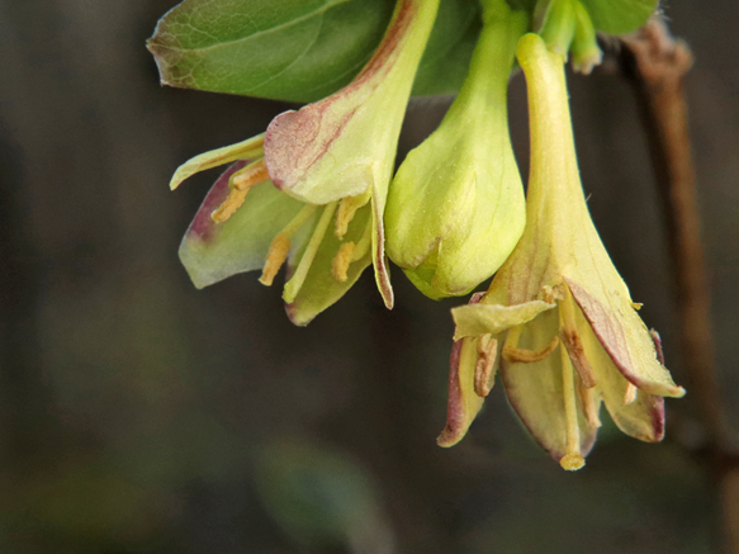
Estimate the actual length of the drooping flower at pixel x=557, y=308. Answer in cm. 2.0 centimeters
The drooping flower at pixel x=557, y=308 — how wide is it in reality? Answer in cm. 0.8 centimeters
